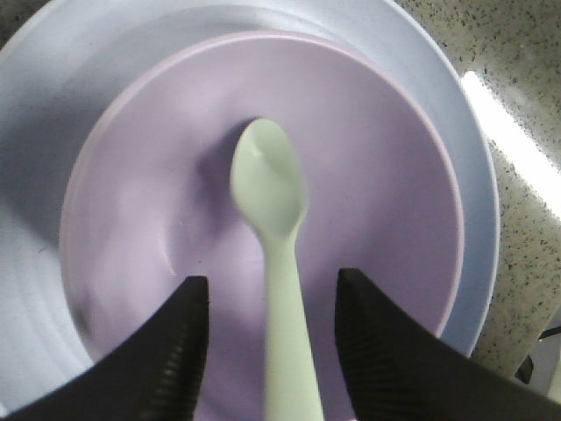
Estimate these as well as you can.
Q1. what's the forward distance to the spoon near (271, 194) from the fingertips along the approach axis
A1. 46 millimetres

Q2. The bowl near (378, 175), relative to the gripper: left side or right side?
A2. Right

Q3. how far ahead along the gripper direction is the bowl near (378, 175)
A3. 55 millimetres

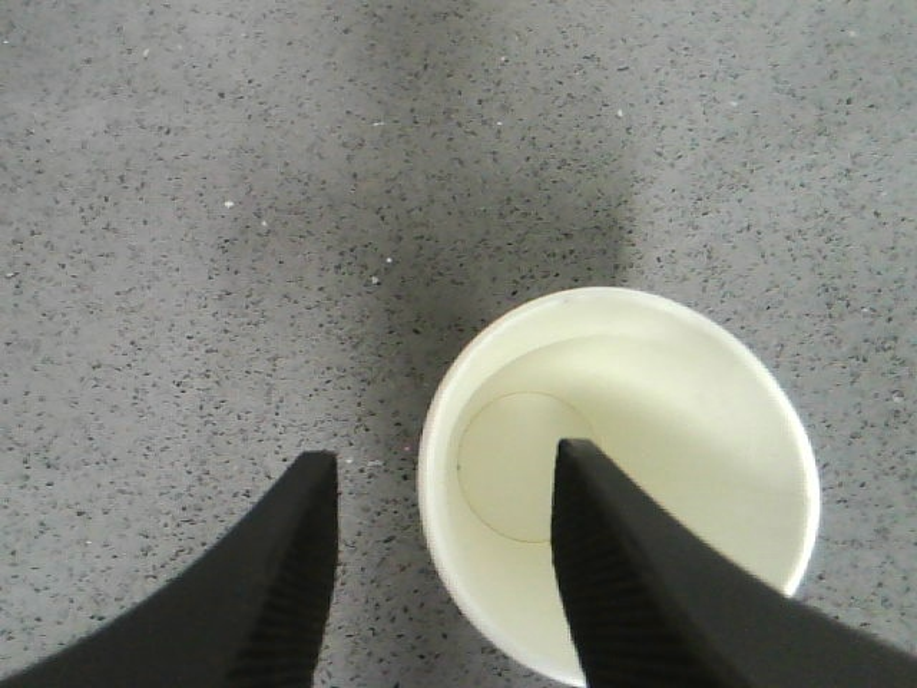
Q4. what's the forward distance to the cup near (674, 416) from the fingertips along the approach axis
A4. 63 millimetres

Q5. The cup near (674, 416), relative to the gripper: left side or right side?
A5. Right

